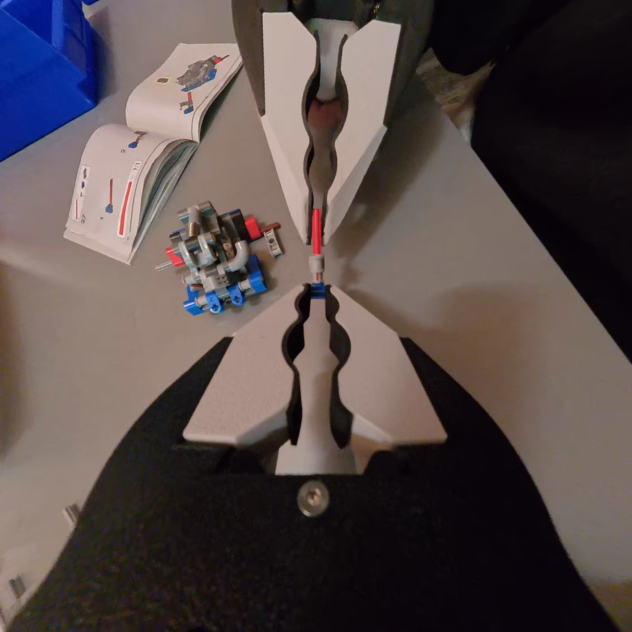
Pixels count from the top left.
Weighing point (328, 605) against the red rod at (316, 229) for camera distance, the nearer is point (328, 605).
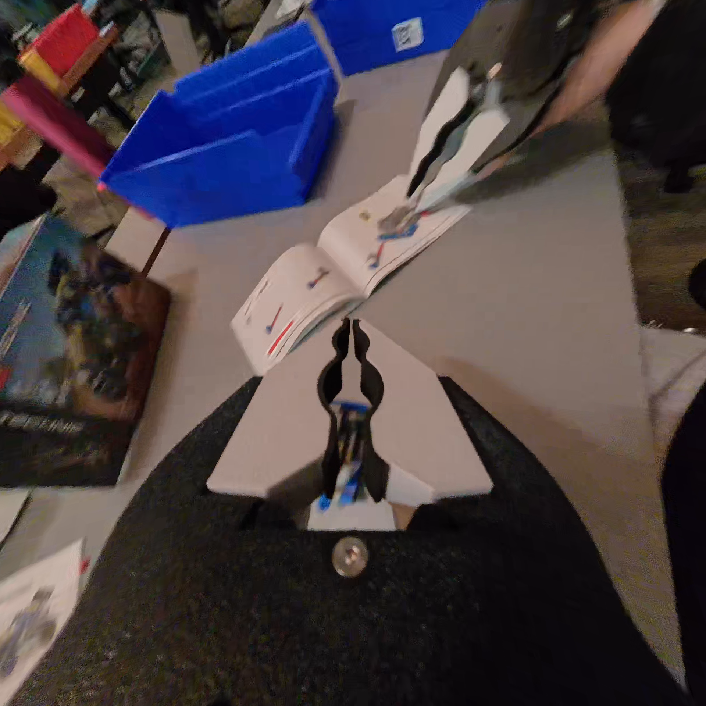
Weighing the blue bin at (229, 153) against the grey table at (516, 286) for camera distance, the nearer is the grey table.
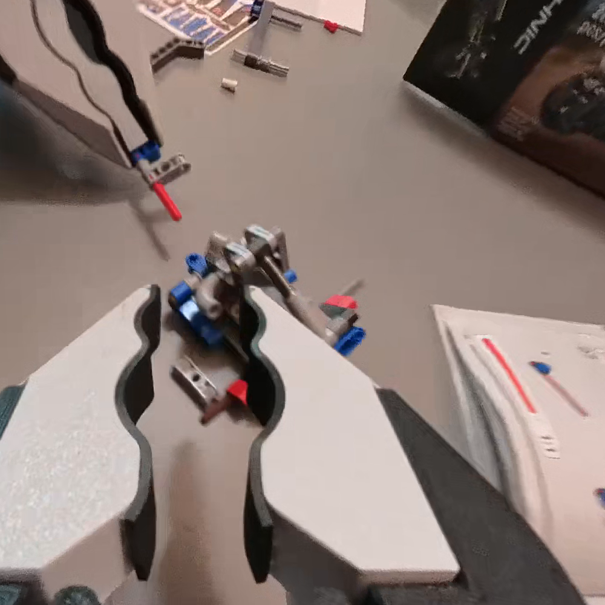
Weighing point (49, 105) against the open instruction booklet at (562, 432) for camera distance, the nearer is point (49, 105).
